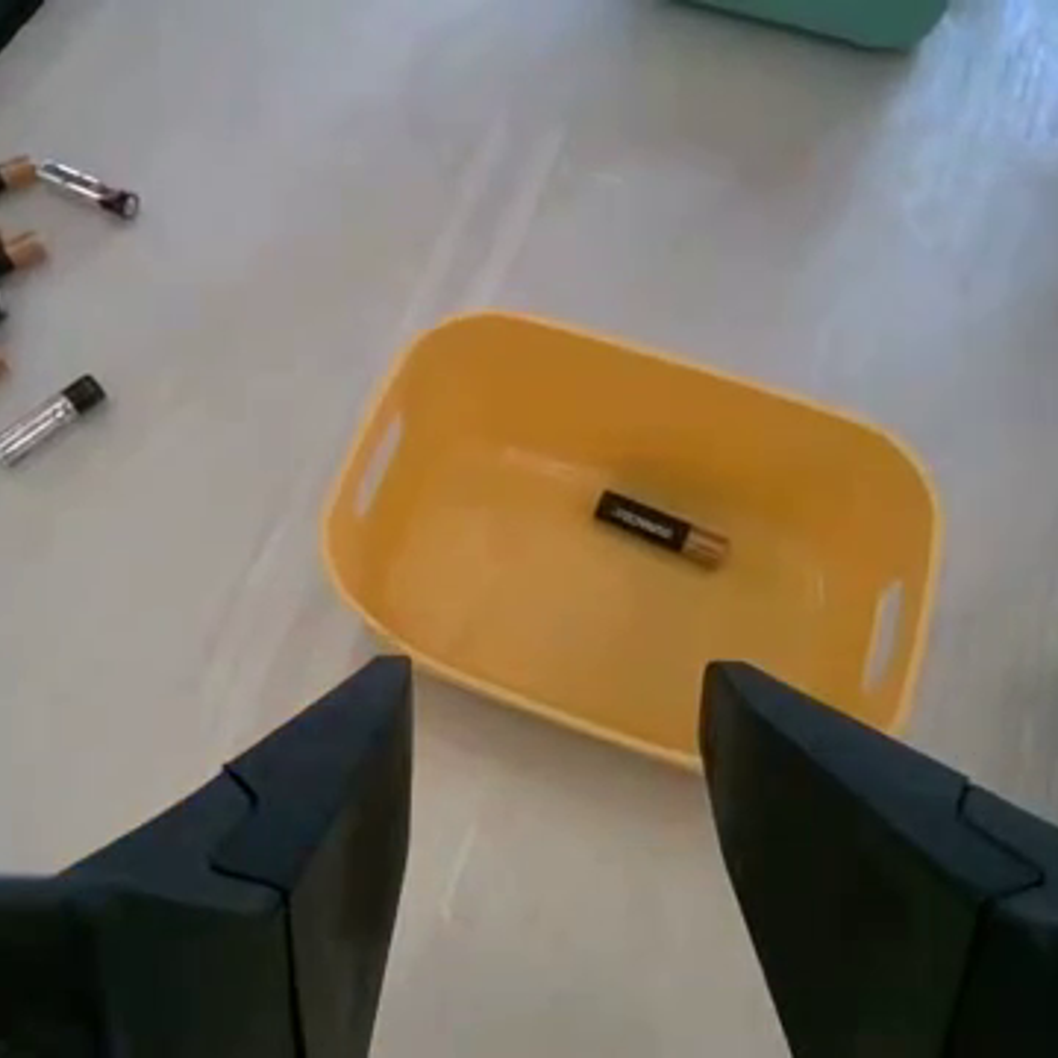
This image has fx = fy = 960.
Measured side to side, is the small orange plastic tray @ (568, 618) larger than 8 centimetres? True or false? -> true
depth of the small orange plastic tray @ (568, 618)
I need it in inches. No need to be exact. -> ~12 inches
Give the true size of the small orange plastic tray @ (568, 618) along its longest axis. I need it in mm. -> ~157 millimetres
